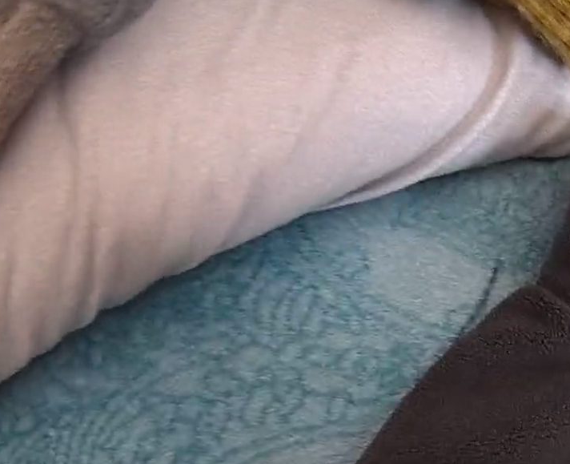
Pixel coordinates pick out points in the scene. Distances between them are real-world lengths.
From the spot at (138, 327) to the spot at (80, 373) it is 2 cm.
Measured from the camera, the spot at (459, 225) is 17 cm away.
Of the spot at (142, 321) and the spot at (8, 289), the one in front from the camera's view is the spot at (8, 289).
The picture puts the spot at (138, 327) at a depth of 15 cm.
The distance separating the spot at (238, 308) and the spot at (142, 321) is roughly 3 cm.
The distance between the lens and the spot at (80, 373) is 14 cm.
